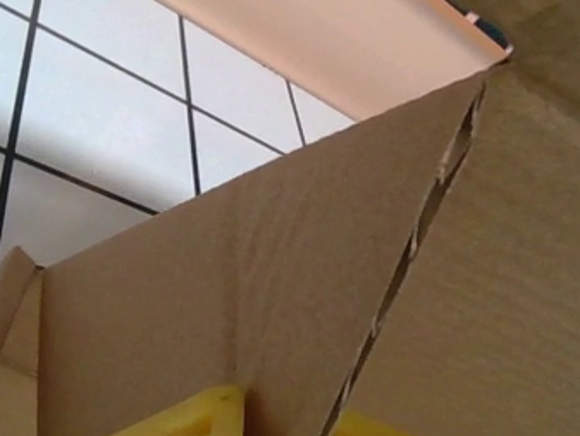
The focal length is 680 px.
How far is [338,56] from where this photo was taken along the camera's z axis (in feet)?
1.841

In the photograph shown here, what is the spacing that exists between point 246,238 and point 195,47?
1.186ft

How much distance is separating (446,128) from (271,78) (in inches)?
17.08

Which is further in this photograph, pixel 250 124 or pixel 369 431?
pixel 250 124

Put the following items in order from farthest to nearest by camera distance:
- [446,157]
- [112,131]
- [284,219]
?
[112,131] → [284,219] → [446,157]

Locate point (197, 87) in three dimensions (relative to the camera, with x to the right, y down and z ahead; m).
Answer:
(-0.058, -0.082, 0.418)

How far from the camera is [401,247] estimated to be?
77 millimetres

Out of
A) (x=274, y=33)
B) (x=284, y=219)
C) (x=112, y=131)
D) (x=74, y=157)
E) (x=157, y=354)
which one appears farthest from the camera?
(x=274, y=33)

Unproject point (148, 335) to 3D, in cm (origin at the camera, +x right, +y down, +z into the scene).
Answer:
(-2.9, 2.4, 13.8)

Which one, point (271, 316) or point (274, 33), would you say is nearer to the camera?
point (271, 316)

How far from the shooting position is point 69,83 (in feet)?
1.093

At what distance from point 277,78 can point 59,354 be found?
0.353 m

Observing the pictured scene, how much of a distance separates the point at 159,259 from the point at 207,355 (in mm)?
41

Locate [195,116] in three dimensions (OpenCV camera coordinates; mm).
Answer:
(-56, -60, 398)

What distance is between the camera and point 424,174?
0.078 m

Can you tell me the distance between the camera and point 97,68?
14.06 inches

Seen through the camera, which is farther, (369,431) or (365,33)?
(365,33)

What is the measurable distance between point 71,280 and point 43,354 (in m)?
0.026

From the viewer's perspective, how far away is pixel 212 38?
47.6 cm

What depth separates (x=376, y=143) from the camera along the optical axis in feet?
0.296

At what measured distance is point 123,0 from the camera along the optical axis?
0.421 meters

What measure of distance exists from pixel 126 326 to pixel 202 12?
0.398m

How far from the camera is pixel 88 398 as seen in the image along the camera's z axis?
0.529 ft
